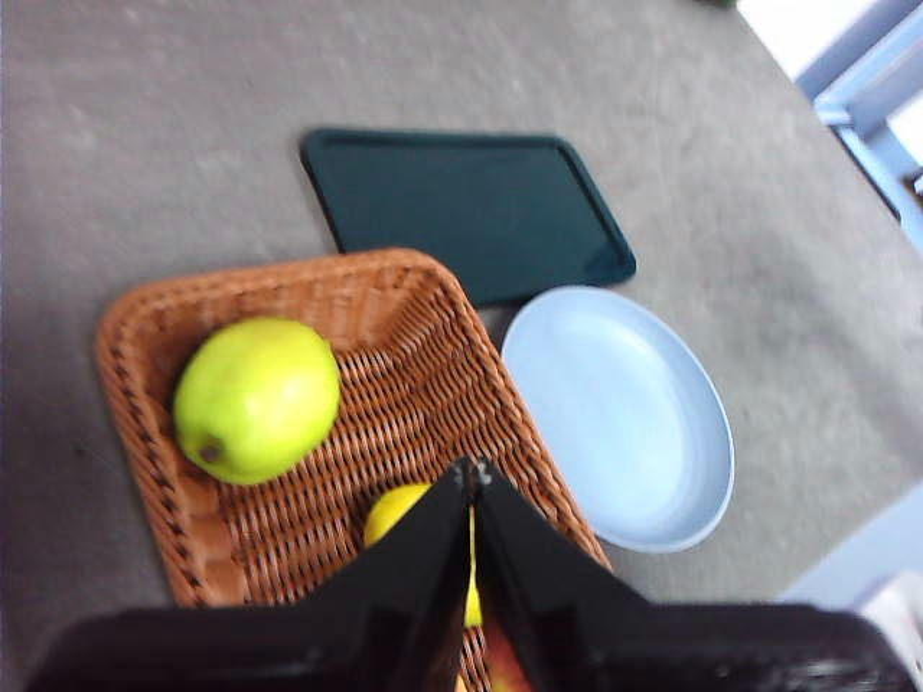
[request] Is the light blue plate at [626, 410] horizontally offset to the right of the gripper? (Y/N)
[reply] Y
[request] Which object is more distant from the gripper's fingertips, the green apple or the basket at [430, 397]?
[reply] the basket
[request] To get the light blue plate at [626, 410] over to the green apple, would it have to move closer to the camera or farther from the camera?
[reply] closer
